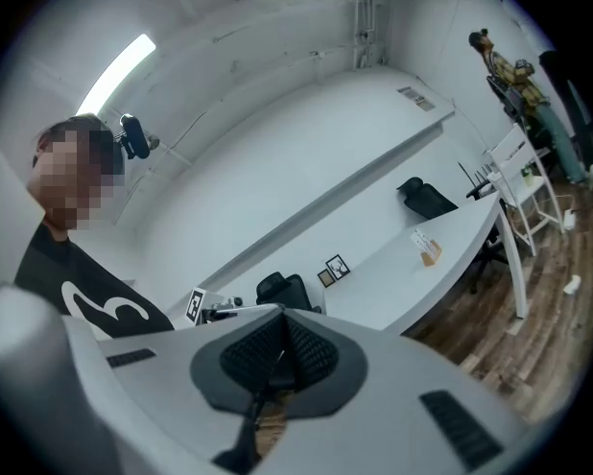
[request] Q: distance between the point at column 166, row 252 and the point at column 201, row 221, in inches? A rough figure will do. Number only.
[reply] 29
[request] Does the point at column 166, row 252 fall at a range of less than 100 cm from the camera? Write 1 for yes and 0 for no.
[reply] 0
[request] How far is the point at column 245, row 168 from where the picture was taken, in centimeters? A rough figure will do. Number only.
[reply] 143
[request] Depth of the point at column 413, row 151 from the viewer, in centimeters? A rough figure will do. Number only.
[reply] 128
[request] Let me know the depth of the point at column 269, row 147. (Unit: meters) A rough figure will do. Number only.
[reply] 1.42
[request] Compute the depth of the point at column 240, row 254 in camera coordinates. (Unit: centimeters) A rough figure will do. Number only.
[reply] 136
